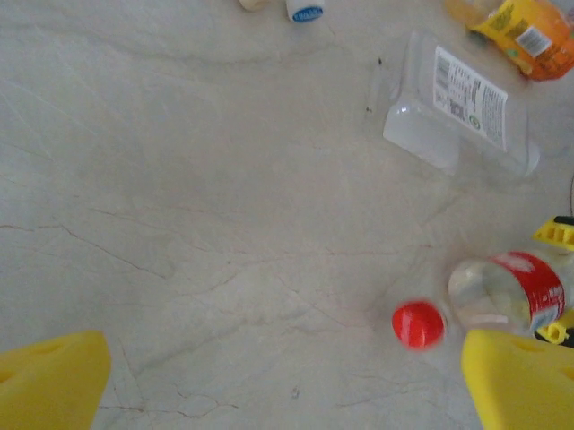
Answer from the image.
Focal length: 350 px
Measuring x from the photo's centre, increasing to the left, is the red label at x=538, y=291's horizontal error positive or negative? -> negative
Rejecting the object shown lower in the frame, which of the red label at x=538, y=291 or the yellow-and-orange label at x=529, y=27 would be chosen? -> the yellow-and-orange label
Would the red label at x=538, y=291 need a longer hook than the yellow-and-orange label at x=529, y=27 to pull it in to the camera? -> no
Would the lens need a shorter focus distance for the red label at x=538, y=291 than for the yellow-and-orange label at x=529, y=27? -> yes
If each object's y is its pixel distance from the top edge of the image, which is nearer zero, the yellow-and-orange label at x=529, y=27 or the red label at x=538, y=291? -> the yellow-and-orange label
